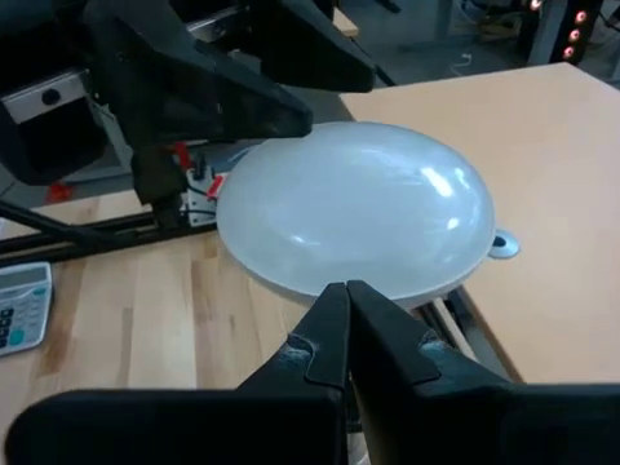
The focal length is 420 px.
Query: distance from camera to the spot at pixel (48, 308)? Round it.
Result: 65 centimetres.
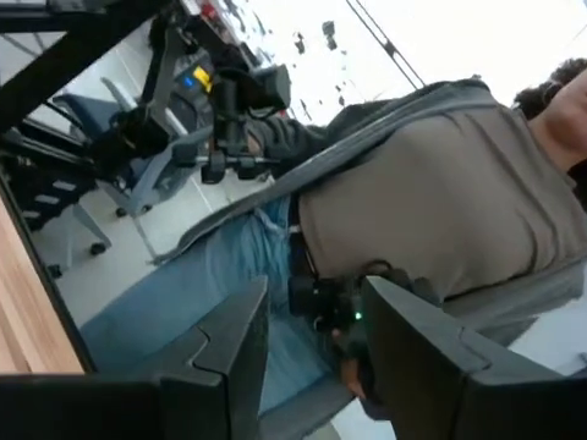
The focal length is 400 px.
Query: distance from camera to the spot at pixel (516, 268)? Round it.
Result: 63 centimetres.
